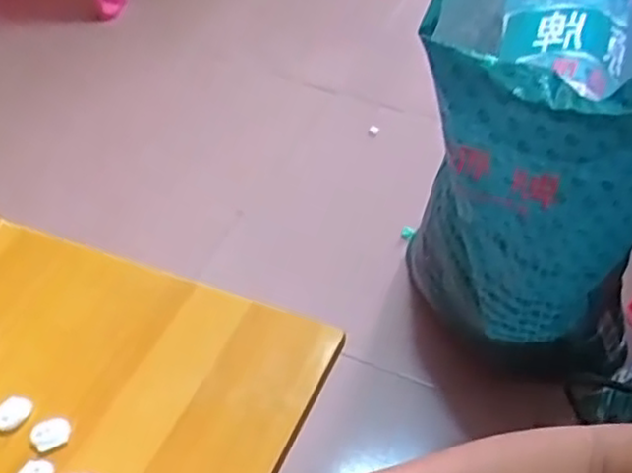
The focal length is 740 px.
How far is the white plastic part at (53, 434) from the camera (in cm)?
47.4
